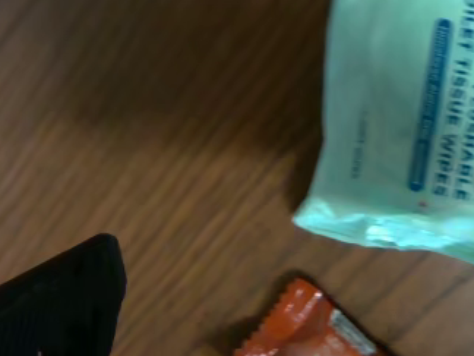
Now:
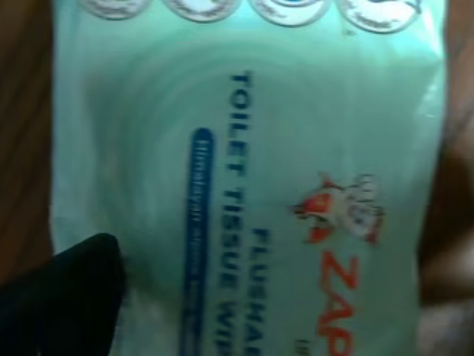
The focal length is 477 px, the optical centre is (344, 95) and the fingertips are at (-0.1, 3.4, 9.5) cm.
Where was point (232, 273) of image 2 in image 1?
[456, 115]
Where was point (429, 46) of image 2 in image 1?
out of view
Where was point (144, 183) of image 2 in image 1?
[398, 52]
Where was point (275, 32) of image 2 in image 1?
out of view
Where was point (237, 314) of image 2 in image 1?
[457, 143]
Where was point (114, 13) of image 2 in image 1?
out of view
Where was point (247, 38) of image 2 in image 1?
out of view
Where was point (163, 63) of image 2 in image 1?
out of view
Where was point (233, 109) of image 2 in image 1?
[466, 7]
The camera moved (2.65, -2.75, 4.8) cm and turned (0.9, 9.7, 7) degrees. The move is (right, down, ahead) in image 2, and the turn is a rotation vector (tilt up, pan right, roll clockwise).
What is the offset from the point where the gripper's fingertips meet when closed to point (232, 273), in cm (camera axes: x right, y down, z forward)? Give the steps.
Same point in image 1: (456, 115)
Lens distortion: small
Without the rotation = (456, 115) rotated by (-0.9, -9.7, -7) degrees = (376, 113)
Shift in y = 113 − 273 = -160 px
Pixels from centre = 113 − 95 = 18 px
Depth = (focal length × move down − pixels from centre × move ahead) ÷ shift = (477 × (-2.75) − 18 × 4.8) ÷ (-160) = (-1311.75 − 86.4) ÷ (-160) = -1398.15 ÷ (-160) = 8.7 cm
Right of the camera = (x − centre x) × depth ÷ focal length = (232 − 344) × 8.7 ÷ 477 = -2.0 cm
Down from the camera = (y − centre y) × depth ÷ focal length = (273 − 95) × 8.7 ÷ 477 = 3.2 cm
Offset = (right, down, depth) − fingertips = (-2.0, 3.2, 8.7) − (-0.1, 3.4, 9.5) = (-1.9, -0.2, -0.8) cm
If I closed now, would that point be between the fingertips? yes
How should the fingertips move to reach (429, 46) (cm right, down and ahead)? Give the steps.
Same point in image 1: out of view, so can't triangulate
Depth by eye ≈ 8.9 cm
Right of the camera = (x − centre x) × depth ÷ focal length = (429 − 344) × 8.9 ÷ 477 = 1.6 cm
Down from the camera = (y − centre y) × depth ÷ focal length = (46 − 95) × 8.9 ÷ 477 = -0.9 cm
Offset = (right, down, depth) − fingertips = (1.6, -0.9, 8.9) − (-0.1, 3.4, 9.5) = (1.7, -4.3, -0.6) cm
If I closed now, would that point be between the fingertips? no
